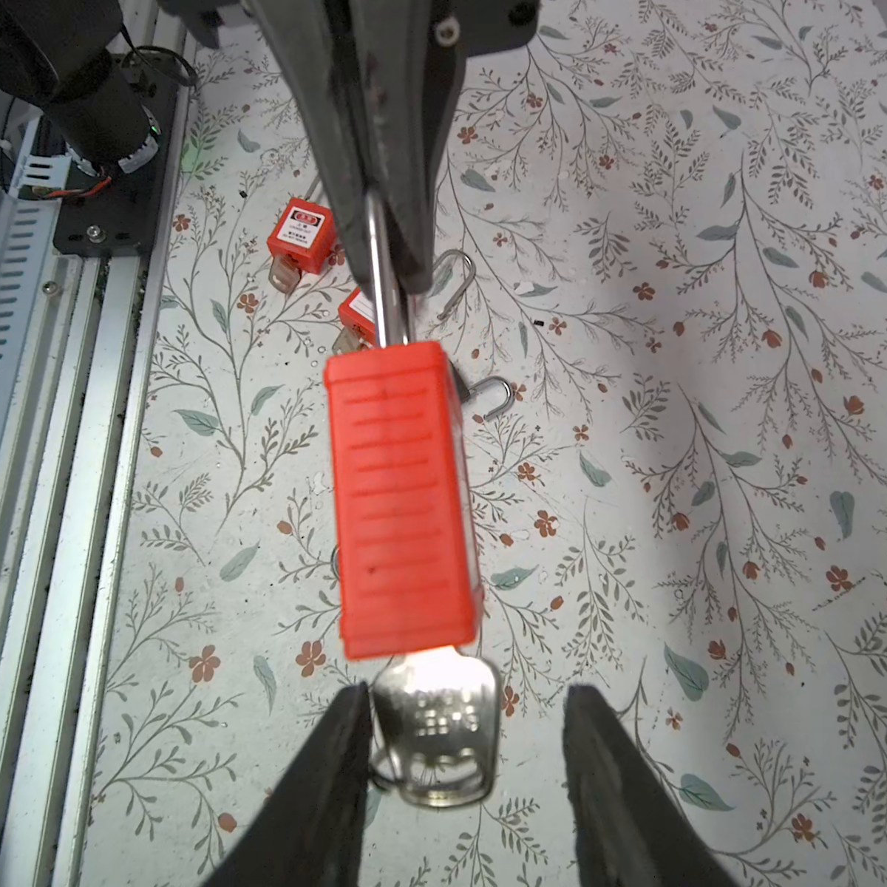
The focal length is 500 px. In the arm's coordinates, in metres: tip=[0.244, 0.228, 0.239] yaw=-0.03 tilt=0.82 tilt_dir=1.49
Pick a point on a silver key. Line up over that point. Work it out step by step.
Silver key: pixel (440, 721)
Going straight down, the gripper lands at: (465, 712)
Gap right in the picture ~ -0.005 m
Gap up in the picture ~ 0.000 m
Picture right, in the arm's axes = (cos(yaw), sin(yaw)) = (cos(-0.03), sin(-0.03)) = (1.000, -0.030)
Picture up, in the arm's axes = (-sin(yaw), cos(yaw)) = (0.030, 1.000)
Move = gap right * picture right + gap up * picture up = -0.005 * (1.000, -0.030) + 0.000 * (0.030, 1.000) = (-0.005, 0.000) m
New position = tip + move = (0.244, 0.228) + (-0.005, 0.000) = (0.239, 0.228) m
Length of the move = sqrt((-0.005)**2 + 0.000**2) = 0.005 m
Lined up already (within 0.02 m)? 0.005 < 0.02, so yes
